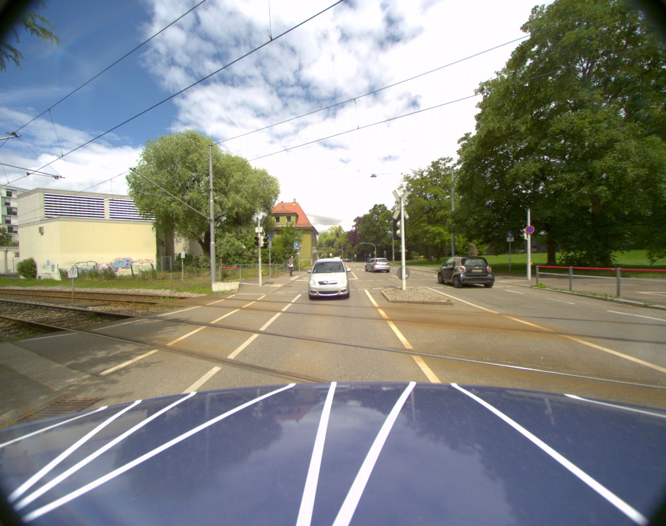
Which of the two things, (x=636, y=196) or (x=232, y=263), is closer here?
(x=636, y=196)

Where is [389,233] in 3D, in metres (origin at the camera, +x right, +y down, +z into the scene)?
(16.70, -9.65, 70.81)

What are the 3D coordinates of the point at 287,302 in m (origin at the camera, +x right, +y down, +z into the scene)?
(-1.92, 1.51, 9.50)

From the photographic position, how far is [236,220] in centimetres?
3336

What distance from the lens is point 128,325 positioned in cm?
675

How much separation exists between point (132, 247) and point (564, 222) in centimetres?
4256

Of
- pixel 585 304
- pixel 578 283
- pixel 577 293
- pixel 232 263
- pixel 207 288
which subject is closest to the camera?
pixel 585 304

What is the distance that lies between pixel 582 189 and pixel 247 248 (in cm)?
2845

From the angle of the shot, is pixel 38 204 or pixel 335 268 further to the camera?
pixel 38 204

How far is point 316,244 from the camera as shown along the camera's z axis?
164 feet

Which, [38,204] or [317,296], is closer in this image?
[317,296]

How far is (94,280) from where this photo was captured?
2426cm

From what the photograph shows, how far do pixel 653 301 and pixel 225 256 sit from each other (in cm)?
3083

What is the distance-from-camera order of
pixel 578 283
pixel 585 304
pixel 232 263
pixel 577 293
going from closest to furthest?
1. pixel 585 304
2. pixel 577 293
3. pixel 578 283
4. pixel 232 263

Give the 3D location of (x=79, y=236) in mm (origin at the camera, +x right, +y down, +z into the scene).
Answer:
(-29652, -3426, 27231)

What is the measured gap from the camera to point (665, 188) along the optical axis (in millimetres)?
10173

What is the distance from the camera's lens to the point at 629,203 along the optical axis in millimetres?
10767

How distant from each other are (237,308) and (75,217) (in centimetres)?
3281

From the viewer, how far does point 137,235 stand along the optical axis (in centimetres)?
2952

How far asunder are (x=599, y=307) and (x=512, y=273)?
953cm

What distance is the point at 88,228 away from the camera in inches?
1085

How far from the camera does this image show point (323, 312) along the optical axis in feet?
25.1

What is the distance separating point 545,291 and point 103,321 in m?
15.8
